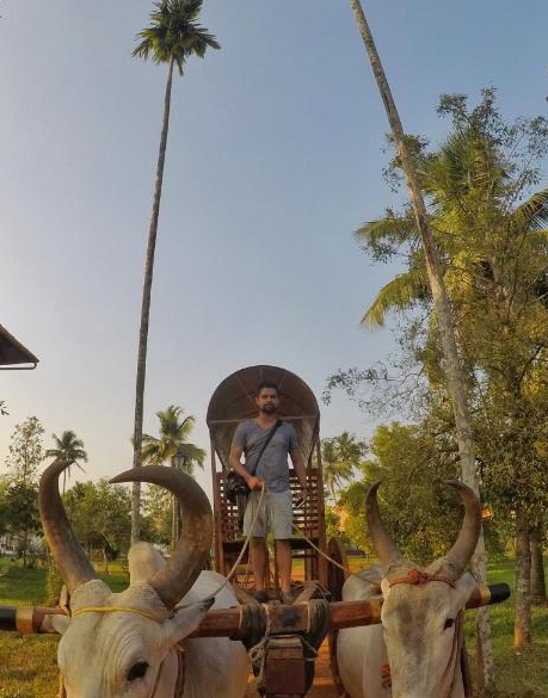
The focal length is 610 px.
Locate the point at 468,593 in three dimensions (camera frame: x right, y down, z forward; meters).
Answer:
(1.18, 1.48, 3.57)

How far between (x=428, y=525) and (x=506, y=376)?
10.1ft

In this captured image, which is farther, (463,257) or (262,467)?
(463,257)

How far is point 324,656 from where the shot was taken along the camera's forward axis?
37.0ft

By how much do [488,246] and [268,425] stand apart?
21.7 ft

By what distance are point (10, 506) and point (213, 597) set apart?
28.3 meters

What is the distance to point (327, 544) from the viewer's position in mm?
7709

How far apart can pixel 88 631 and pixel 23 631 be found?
78 cm

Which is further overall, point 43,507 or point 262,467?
point 262,467

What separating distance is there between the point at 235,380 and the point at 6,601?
35.4 feet

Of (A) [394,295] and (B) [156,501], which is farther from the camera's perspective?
(B) [156,501]

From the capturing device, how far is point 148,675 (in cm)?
256

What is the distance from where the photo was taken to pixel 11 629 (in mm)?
3067

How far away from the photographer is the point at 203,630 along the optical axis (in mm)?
3192

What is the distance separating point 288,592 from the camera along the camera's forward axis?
5191 mm

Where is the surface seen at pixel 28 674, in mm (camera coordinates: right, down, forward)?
(-3743, 4958, 8782)

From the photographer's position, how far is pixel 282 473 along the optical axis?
5.88 metres

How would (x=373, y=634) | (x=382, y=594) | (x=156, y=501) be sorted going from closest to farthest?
(x=382, y=594) → (x=373, y=634) → (x=156, y=501)

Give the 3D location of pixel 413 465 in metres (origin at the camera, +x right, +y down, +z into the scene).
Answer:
(2.49, 2.10, 10.73)

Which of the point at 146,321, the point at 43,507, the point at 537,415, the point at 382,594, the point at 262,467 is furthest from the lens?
the point at 146,321

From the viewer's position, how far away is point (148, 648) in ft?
8.40

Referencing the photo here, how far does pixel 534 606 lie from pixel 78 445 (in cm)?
4400

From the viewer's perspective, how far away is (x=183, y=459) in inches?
1939
